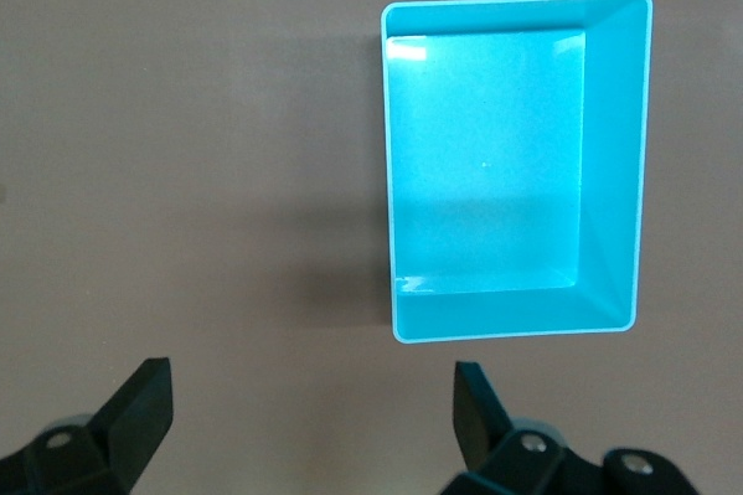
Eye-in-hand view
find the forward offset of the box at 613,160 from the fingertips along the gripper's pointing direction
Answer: 0.331 m.
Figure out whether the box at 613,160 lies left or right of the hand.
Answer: Right.
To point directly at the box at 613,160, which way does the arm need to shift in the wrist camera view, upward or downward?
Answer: Up.
